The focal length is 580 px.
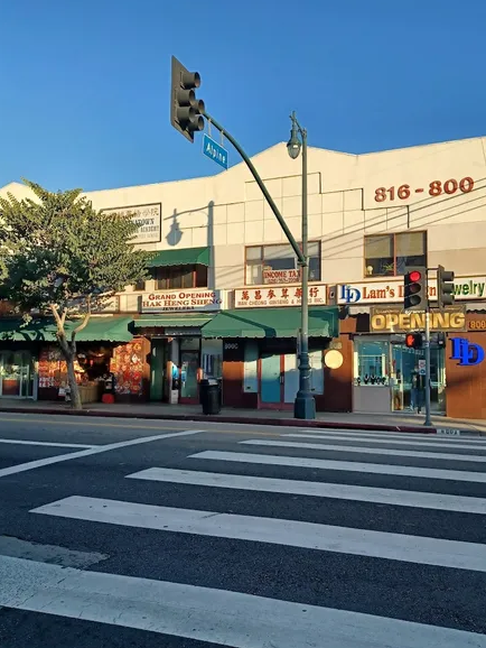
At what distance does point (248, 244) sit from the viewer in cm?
2155

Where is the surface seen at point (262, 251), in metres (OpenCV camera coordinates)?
(0.72, -2.67, 21.45)

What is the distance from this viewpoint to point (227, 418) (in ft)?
54.3

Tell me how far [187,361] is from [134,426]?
10016mm

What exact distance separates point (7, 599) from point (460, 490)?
5.00m

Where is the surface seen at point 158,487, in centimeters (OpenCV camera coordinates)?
(-101, 196, 694)

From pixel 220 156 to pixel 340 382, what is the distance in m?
9.73

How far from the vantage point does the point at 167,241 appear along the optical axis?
74.9 feet

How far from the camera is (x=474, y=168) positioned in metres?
18.5

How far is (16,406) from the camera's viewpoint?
21249 millimetres

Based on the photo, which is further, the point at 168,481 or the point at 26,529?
the point at 168,481

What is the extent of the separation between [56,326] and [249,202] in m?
8.92

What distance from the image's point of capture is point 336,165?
20.5 meters

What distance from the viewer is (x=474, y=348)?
59.6 ft

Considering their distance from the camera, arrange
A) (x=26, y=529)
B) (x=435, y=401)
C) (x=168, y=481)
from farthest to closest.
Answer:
(x=435, y=401)
(x=168, y=481)
(x=26, y=529)

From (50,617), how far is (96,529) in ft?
5.80

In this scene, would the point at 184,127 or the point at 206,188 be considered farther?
the point at 206,188

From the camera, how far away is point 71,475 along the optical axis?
25.0 feet

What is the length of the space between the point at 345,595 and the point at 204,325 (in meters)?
16.9

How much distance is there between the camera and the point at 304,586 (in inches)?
162

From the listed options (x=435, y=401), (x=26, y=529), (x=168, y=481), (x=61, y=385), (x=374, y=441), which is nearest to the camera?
(x=26, y=529)

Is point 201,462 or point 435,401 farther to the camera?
point 435,401

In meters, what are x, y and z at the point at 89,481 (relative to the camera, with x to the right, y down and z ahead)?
(-1.94, 1.98, 7.29)
